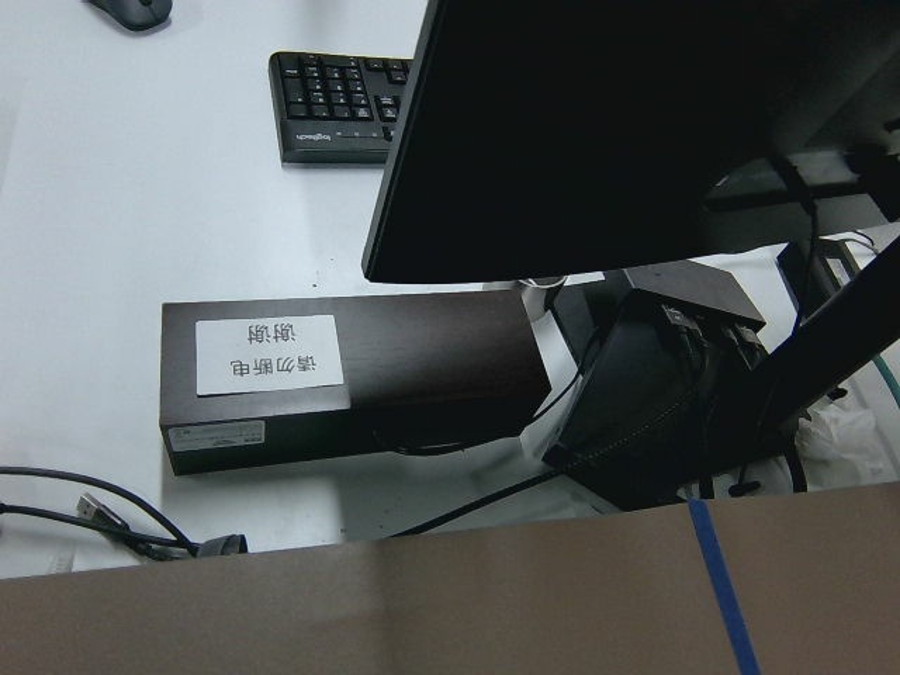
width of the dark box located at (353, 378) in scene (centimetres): 10.0
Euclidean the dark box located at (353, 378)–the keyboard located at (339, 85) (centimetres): 35.2
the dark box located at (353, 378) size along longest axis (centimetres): 22.5
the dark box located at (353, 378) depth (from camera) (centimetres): 38.1
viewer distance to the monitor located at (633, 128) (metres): 0.287
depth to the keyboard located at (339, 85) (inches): 24.1
